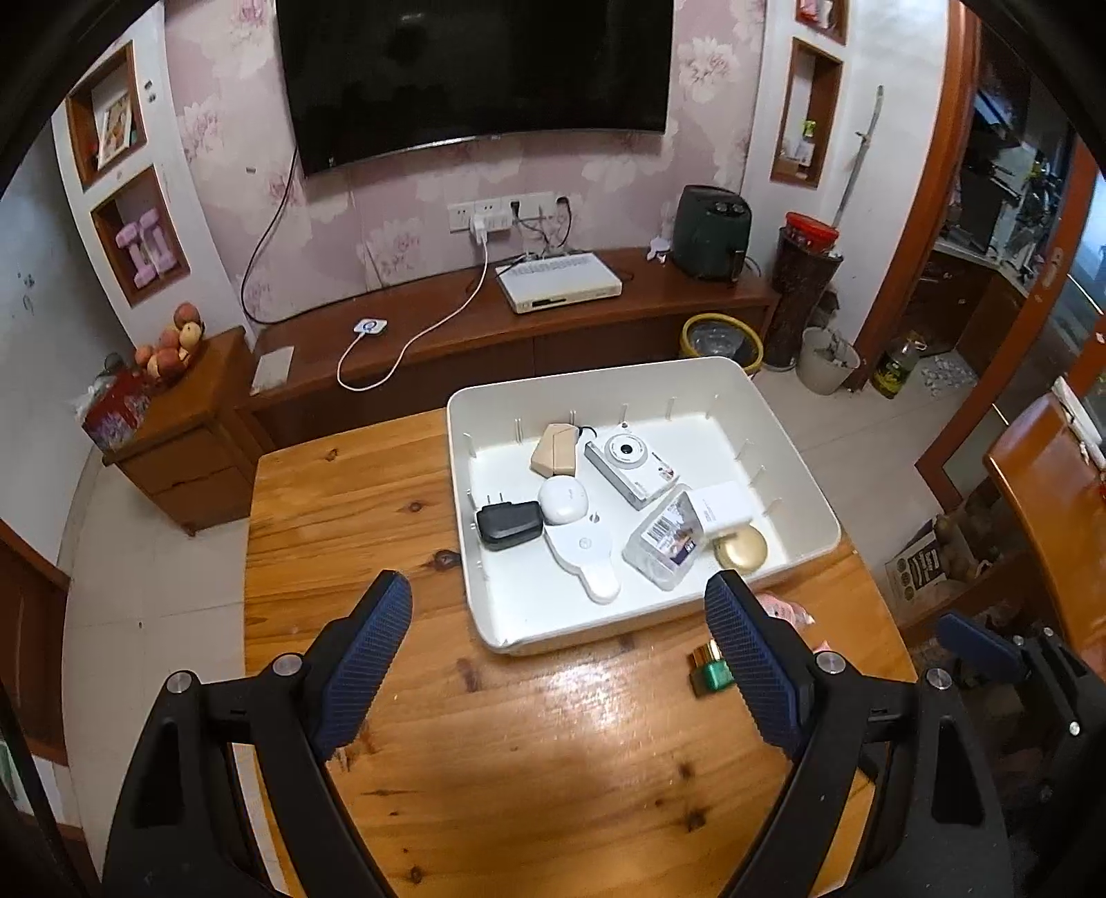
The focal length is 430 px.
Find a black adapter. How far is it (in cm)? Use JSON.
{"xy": [504, 525], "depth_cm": 37.2}
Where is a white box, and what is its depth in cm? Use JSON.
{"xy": [700, 413], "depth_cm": 48.4}
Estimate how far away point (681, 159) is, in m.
1.124
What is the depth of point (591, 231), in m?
1.284
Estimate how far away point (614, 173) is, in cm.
112.7
